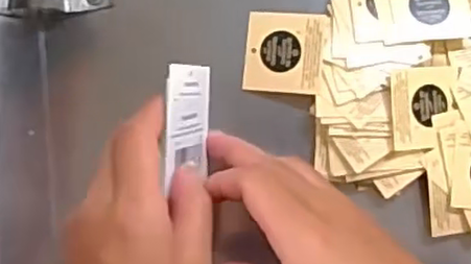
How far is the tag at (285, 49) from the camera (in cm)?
38.7
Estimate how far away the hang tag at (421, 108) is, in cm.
38.2
